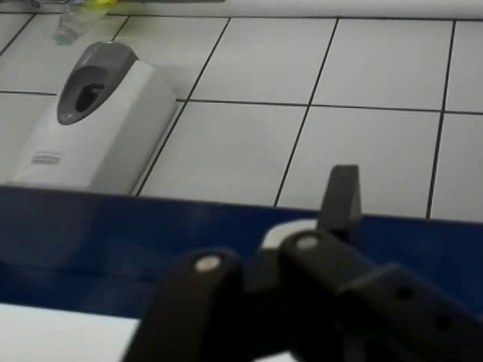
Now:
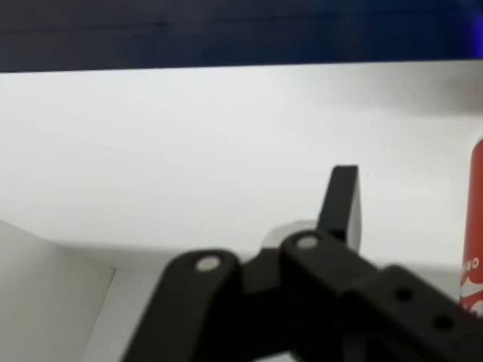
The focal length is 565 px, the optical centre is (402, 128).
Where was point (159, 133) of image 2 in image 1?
hidden
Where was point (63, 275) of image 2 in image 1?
out of view
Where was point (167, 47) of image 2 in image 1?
hidden
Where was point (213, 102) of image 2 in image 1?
hidden
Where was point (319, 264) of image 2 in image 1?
on the gripper
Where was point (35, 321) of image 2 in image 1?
out of view
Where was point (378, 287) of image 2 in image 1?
on the gripper
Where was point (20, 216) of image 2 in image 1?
out of view
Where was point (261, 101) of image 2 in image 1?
hidden
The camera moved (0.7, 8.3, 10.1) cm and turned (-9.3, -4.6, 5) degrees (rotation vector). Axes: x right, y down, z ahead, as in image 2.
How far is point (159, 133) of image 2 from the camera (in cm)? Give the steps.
Same point in image 1: hidden, so can't triangulate
Depth ≈ 25.9 cm
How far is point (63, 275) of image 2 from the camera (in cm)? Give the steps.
Same point in image 1: out of view, so can't triangulate
Depth ≈ 48.0 cm
